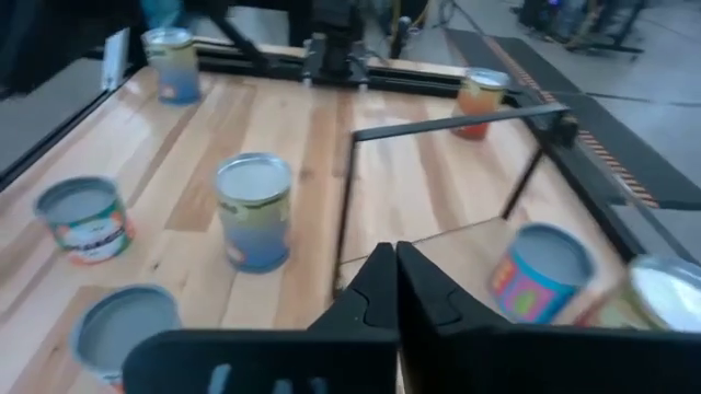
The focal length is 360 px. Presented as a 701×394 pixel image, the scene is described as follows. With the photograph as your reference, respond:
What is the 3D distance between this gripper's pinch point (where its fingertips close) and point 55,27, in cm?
22.1

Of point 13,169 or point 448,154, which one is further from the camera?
point 448,154

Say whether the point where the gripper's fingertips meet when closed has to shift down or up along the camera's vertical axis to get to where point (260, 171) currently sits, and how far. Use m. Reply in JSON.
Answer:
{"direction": "up", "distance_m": 0.045}

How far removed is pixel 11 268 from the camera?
328mm

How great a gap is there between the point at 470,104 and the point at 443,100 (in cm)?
14.9

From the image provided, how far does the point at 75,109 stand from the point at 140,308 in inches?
17.32

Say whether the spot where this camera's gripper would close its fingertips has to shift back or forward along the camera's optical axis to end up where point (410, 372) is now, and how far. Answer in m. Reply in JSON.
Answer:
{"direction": "back", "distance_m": 0.029}

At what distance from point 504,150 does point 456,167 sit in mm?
120

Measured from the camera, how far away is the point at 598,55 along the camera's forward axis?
470.4cm

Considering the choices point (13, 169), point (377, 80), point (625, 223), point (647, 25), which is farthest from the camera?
point (647, 25)

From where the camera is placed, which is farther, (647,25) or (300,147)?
(647,25)

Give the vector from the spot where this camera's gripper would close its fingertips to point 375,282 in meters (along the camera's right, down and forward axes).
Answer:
(-0.006, -0.001, -0.033)

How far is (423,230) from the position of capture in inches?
17.13

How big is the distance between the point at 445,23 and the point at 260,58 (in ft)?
16.080

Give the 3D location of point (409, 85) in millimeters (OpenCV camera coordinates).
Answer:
(116, -234, 731)

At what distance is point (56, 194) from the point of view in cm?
32.9

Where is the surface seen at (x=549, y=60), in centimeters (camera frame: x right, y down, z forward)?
(241.7, -170.8, 433.2)

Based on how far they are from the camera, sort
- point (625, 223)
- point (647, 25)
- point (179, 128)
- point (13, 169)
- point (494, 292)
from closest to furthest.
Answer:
1. point (494, 292)
2. point (13, 169)
3. point (625, 223)
4. point (179, 128)
5. point (647, 25)

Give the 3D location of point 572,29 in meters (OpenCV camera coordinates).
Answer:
(2.904, -2.257, 4.650)

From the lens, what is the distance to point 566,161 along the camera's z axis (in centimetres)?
58.5

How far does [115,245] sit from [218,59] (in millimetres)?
498

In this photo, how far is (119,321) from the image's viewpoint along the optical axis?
0.812 ft

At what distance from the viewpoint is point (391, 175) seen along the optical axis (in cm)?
51.4

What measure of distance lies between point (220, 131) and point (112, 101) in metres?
0.201

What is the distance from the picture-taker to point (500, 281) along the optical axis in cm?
31.0

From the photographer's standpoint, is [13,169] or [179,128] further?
[179,128]

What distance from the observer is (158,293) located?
0.861ft
